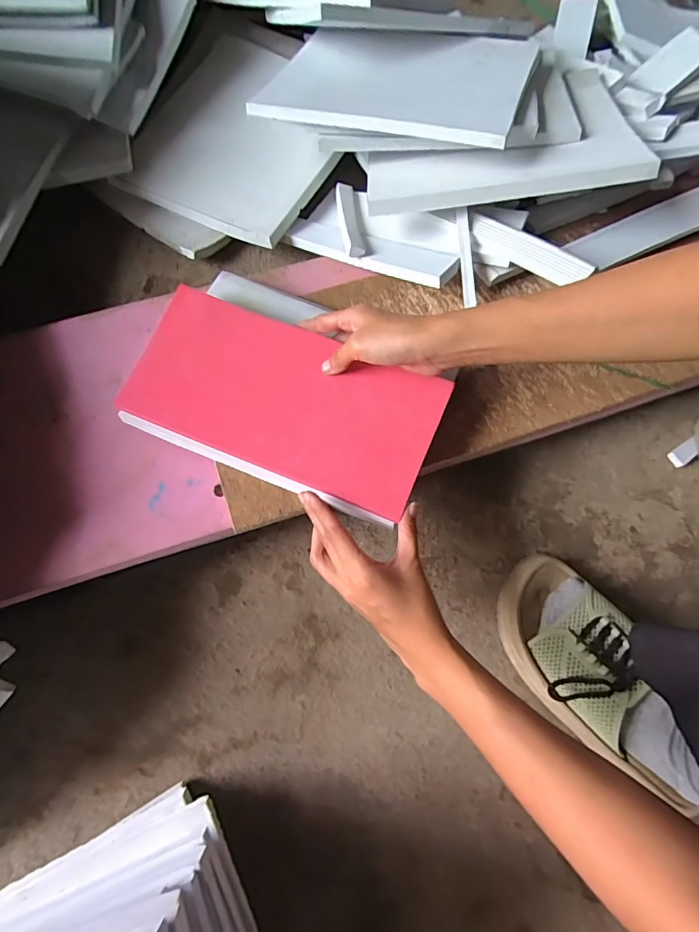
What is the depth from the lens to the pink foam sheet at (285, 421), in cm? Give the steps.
Opposite edges: (146, 346), (424, 457)
True size across the view ~ 27.1 cm
Size in the image = sqrt((424 - 146)**2 + (457 - 346)**2) = 299 px
Focal length ~ 460 px
Distance = focal length * true size / size in the image = 460 * 27.1 / 299 = 41.7 cm
